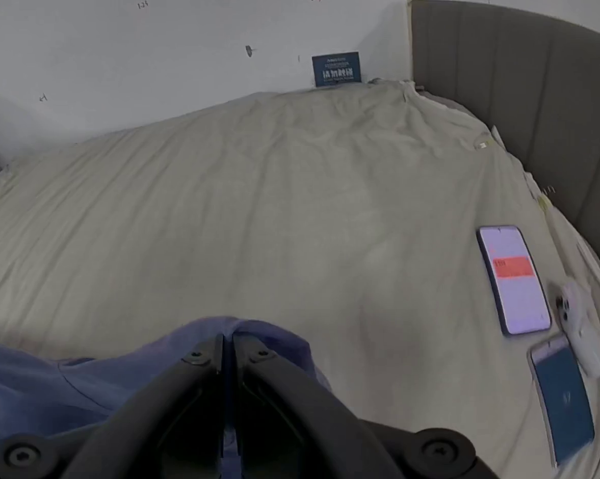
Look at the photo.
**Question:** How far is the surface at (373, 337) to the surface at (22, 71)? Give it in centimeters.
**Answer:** 159.5 centimeters.

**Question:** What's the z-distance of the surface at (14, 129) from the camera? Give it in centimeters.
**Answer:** 88.5 centimeters.

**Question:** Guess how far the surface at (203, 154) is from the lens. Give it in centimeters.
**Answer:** 65.2 centimeters.

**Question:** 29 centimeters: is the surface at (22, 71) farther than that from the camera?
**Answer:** Yes.

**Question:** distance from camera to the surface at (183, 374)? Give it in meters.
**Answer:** 0.073 meters.

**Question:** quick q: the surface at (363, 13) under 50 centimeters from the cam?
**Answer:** No.

